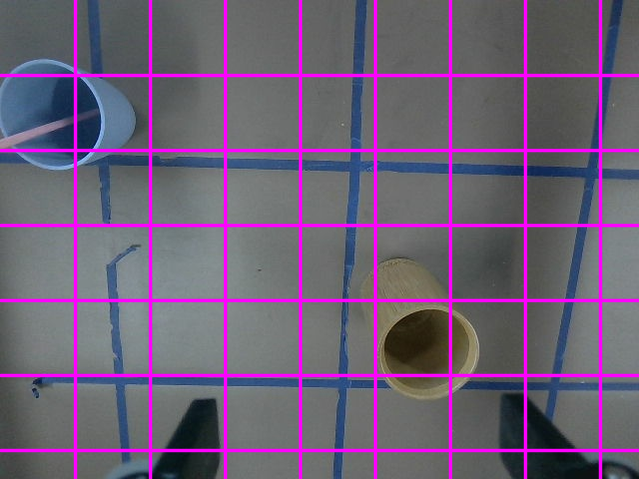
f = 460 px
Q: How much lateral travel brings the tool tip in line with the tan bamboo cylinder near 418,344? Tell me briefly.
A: About 8.2 cm to the right, I think.
